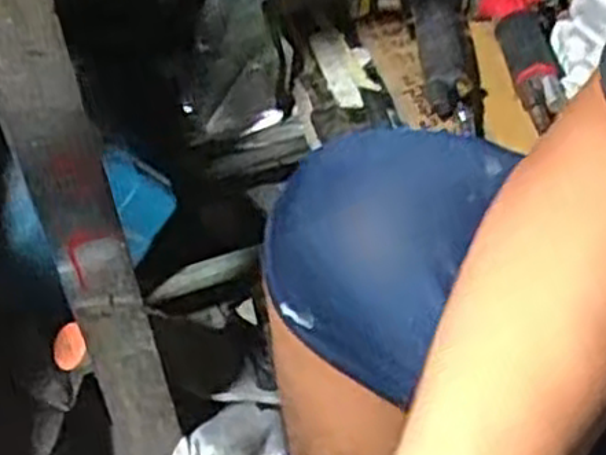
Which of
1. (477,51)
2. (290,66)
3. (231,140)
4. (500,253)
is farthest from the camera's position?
(231,140)

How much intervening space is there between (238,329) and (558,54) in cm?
41.5

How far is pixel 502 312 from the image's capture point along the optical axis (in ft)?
1.08

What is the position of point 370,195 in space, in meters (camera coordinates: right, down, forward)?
(0.031, -0.015, 0.434)

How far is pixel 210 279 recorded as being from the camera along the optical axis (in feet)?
3.19

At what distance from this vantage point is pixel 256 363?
86.7 centimetres

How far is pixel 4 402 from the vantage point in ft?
2.53

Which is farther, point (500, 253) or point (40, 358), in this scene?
point (40, 358)

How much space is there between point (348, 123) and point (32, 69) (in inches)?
12.07

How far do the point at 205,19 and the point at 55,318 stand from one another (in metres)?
0.54

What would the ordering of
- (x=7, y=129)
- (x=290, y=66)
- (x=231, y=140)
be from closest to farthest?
(x=7, y=129)
(x=290, y=66)
(x=231, y=140)

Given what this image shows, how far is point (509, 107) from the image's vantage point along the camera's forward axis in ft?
2.53

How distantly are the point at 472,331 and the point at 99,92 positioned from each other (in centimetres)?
92.8

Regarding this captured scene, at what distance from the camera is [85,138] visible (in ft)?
1.86

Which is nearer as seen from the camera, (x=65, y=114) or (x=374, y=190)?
(x=374, y=190)

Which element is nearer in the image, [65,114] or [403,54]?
[65,114]

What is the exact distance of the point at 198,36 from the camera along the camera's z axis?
1.25m

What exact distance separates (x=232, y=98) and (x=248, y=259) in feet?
1.34

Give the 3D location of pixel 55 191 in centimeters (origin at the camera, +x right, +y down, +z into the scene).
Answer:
(-14.9, -2.1, 57.5)

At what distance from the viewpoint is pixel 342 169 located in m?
0.44

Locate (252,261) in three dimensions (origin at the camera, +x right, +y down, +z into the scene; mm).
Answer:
(-53, 36, 982)

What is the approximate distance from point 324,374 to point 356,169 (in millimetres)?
133

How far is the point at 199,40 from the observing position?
1.25 meters
